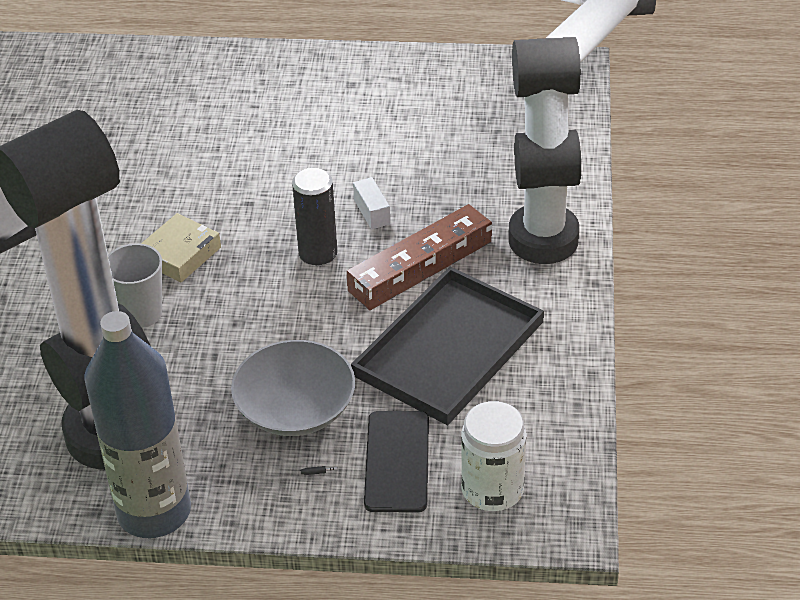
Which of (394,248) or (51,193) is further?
(394,248)

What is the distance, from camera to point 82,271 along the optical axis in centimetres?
177.9

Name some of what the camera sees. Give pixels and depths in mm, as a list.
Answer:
- cup [138,281]: 2077 mm
- bottle [137,431]: 1771 mm

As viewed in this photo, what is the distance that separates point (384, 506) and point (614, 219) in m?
1.723

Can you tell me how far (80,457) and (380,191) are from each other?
0.580 m

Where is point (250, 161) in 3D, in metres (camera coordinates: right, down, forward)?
(-0.217, -0.201, 2.384)

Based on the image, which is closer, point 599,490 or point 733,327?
point 599,490

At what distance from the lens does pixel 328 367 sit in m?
2.052

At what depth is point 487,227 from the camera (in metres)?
2.221

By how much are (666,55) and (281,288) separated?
1.997 m

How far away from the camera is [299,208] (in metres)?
2.154

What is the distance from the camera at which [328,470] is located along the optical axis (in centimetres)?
196.0

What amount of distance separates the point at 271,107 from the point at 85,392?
2.426 feet

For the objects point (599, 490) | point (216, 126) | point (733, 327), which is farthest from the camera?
point (733, 327)

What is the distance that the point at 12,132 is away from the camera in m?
2.446

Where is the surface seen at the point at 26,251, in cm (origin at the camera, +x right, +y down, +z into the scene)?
(-51.3, -6.7, 225.7)

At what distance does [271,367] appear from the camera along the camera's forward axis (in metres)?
2.058

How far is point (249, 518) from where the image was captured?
1917 mm
